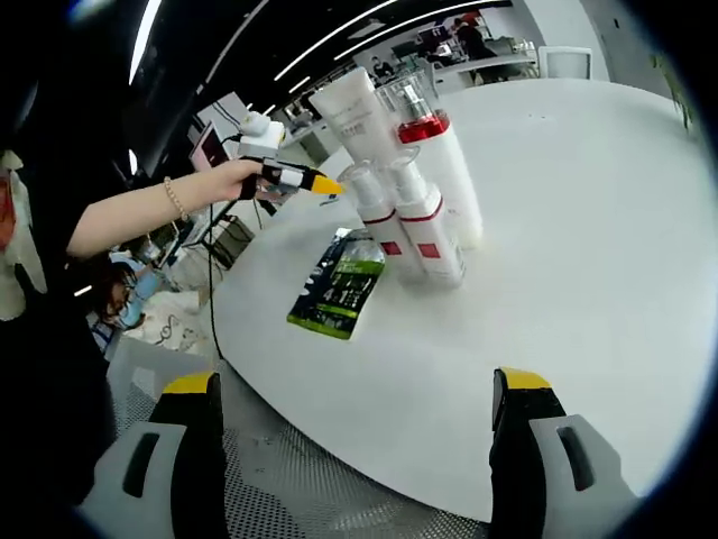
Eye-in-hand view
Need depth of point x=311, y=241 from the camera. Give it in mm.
406
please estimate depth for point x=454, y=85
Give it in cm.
153.0
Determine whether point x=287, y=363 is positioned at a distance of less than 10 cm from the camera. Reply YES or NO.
NO
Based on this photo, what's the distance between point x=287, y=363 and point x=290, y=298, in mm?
106
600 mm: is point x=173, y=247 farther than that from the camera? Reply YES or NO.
YES
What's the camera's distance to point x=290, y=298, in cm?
32.4
